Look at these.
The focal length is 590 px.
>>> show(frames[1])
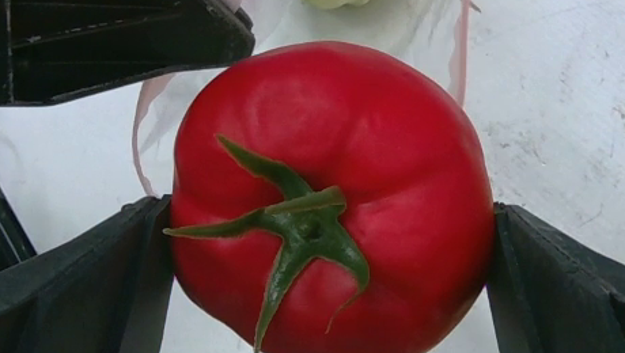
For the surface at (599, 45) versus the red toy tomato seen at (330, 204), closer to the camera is the red toy tomato seen at (330, 204).
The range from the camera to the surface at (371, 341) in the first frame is 4.9 inches.
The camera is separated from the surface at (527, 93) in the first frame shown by 14.1 inches.
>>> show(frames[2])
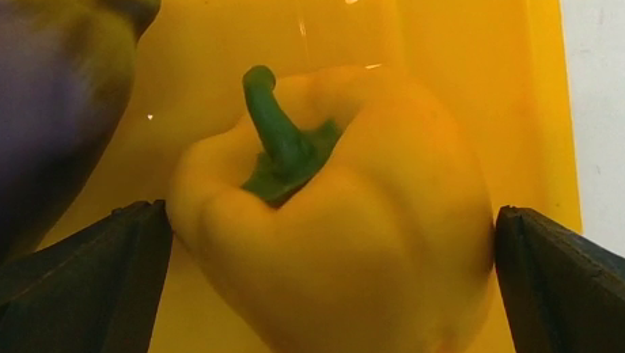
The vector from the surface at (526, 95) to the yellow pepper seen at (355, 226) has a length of 2.3 inches.
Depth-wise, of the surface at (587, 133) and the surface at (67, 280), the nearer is the surface at (67, 280).
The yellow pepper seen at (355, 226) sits 4.6 inches from the camera.
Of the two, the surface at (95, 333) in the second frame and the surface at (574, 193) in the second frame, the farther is the surface at (574, 193) in the second frame.
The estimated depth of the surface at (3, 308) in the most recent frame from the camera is 3.3 inches.
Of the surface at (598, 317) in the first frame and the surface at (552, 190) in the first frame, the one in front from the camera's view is the surface at (598, 317) in the first frame.
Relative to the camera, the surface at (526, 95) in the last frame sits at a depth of 5.6 inches.
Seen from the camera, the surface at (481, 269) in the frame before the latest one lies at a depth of 5.1 inches.
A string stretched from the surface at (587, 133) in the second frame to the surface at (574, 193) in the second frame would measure 3.5 inches.
